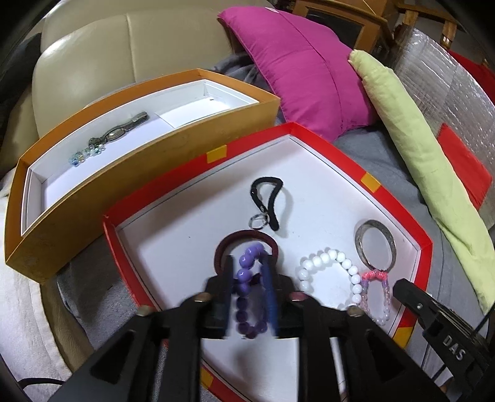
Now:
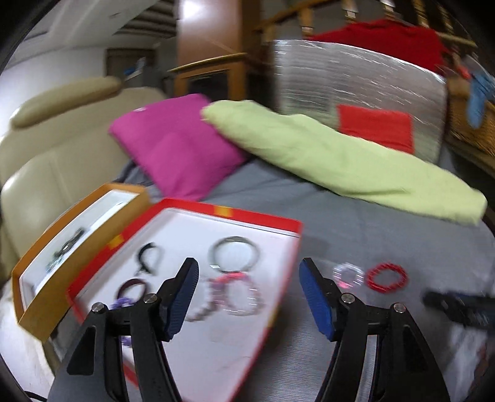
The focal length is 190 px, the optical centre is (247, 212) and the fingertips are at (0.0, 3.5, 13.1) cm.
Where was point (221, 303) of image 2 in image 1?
[365, 306]
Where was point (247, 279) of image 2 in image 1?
[386, 283]
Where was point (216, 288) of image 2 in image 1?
[362, 286]
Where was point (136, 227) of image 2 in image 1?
[249, 144]
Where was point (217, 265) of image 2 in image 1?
[364, 254]
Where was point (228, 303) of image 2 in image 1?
[368, 307]
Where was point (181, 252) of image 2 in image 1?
[314, 212]
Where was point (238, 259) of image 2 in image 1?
[379, 254]
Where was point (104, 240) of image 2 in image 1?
[199, 147]
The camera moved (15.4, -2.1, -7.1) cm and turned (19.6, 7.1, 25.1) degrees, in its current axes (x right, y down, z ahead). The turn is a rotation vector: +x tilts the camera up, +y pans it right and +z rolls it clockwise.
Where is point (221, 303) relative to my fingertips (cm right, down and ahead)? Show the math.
Match in image 1: (365, 306)
Lens distortion: too large to triangulate
Depth by eye ≈ 19.0 cm
Right of the camera ≈ -2.8 cm
Down from the camera ≈ 9.9 cm
Offset = (right, down, depth) - fingertips = (-2.8, 9.9, 19.0) - (0.0, 3.5, 13.1) = (-2.8, 6.4, 5.9) cm
Between the fingers? no
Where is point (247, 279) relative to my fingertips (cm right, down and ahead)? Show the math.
Match in image 1: (386, 283)
Lens distortion: too large to triangulate
Depth by eye ≈ 21.6 cm
Right of the camera ≈ 0.1 cm
Down from the camera ≈ 7.9 cm
Offset = (right, down, depth) - fingertips = (0.1, 7.9, 21.6) - (0.0, 3.5, 13.1) = (0.1, 4.4, 8.5) cm
Between the fingers? no
